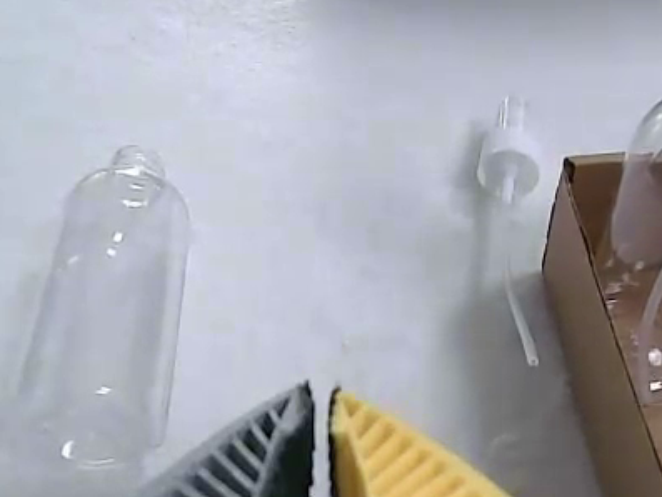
What's the actual width across the bottle near (95,377)?
Answer:
Around 4.9 centimeters.
